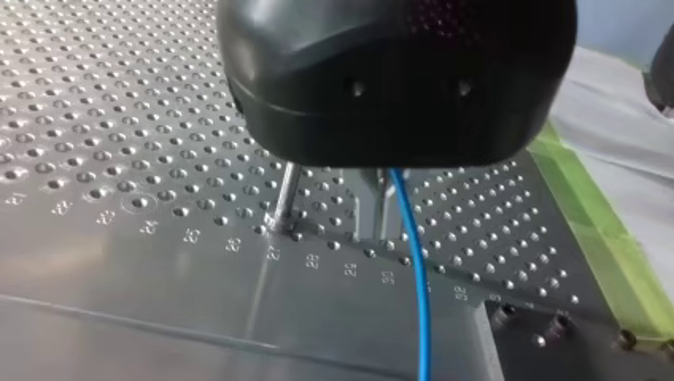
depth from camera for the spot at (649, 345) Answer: Somewhere near 0.261 m.
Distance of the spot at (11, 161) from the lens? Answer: Around 0.240 m.
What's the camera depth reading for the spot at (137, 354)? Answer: Approximately 0.180 m.
